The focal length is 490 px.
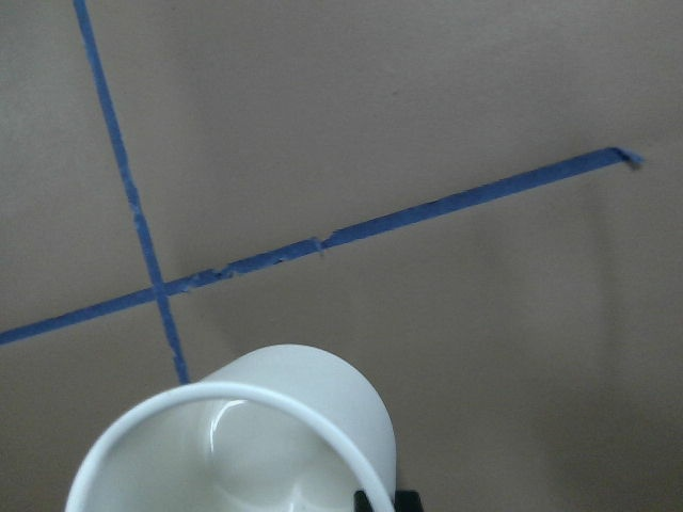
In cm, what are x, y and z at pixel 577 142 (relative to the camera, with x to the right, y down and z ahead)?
(13.2, -6.3, 27.7)

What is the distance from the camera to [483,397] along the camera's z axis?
0.298 metres

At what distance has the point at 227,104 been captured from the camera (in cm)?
33.4

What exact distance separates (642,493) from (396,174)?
23.1cm

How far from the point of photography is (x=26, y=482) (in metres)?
0.397

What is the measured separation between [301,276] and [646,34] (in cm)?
24.1

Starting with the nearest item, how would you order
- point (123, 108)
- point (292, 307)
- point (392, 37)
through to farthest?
point (392, 37)
point (292, 307)
point (123, 108)

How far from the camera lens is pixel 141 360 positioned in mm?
362

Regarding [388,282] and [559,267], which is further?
[388,282]

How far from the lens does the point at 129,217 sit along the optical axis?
1.178 feet

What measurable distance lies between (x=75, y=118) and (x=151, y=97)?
67mm

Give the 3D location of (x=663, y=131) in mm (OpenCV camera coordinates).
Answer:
(173, -66, 265)

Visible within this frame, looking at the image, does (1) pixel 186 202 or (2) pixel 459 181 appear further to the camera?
(1) pixel 186 202

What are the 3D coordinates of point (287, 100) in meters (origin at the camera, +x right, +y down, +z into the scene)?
(-0.036, -0.101, 0.323)

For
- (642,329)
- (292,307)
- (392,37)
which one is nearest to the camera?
(642,329)

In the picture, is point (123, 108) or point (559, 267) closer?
point (559, 267)

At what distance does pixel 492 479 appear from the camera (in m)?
0.298

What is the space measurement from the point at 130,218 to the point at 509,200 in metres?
0.261

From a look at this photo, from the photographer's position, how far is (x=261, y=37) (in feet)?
1.068

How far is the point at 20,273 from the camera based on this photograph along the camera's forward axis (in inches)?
15.31

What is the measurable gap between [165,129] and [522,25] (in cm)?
24.1

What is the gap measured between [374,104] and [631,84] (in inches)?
5.64

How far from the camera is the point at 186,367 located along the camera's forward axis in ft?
1.155
